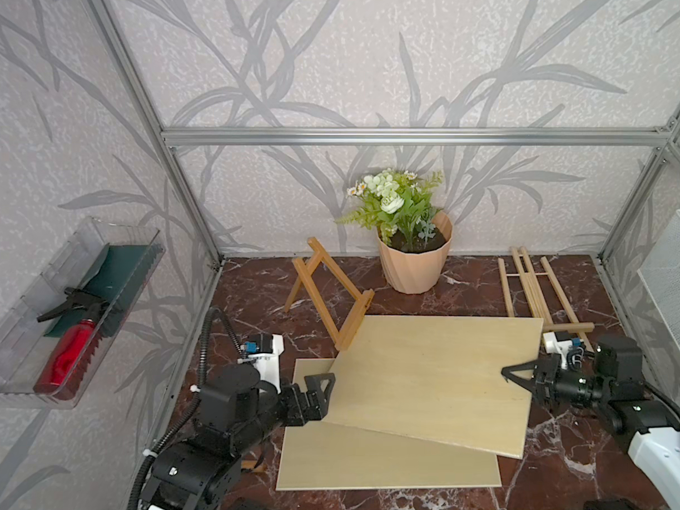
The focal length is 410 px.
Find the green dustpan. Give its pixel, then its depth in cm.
(124, 275), 69.4 cm
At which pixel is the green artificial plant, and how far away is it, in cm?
(397, 203), 92.2 cm
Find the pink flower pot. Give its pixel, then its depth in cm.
(415, 263), 101.3 cm
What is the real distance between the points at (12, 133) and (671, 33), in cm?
117.6
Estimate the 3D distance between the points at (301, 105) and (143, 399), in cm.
75.6
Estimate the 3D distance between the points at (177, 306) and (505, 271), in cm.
90.2
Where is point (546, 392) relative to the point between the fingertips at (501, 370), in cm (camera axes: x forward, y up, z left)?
-7.4, -2.2, -5.5
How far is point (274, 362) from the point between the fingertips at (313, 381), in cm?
11.0
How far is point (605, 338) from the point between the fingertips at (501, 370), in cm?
18.9
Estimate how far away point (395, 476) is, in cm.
82.7
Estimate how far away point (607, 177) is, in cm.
107.7
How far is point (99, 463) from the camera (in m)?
0.794
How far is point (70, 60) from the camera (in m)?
0.722
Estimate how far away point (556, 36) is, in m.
0.825
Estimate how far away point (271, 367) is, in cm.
61.5
